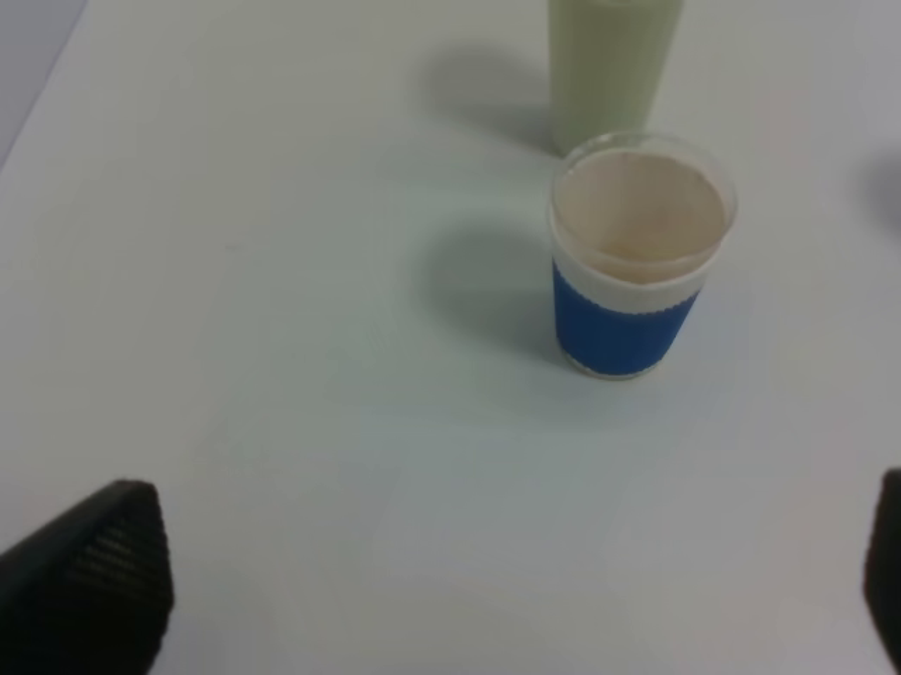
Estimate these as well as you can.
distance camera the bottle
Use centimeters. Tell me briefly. Its depth is about 41.0 cm.
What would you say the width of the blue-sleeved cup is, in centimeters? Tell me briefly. About 6.9 cm.
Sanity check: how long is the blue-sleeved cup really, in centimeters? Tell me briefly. I'd guess 11.2 cm.
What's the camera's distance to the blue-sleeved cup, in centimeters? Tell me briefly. Roughly 37.8 cm.
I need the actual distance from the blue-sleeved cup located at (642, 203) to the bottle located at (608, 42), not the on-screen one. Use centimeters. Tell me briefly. It comes to 8.8 cm.
